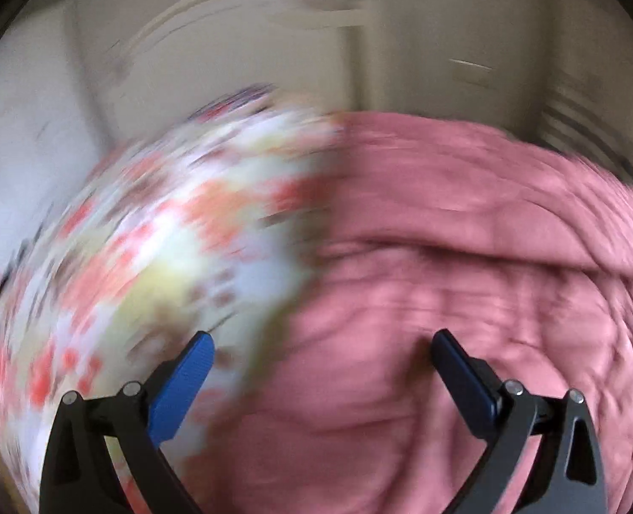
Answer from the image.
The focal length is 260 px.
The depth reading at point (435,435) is 7.9 cm.
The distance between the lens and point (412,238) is 13.5 cm.
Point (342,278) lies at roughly 13.4 cm from the camera.
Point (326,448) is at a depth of 8.2 cm.
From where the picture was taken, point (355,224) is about 14.4 cm away.
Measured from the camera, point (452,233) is 12.9 cm away.
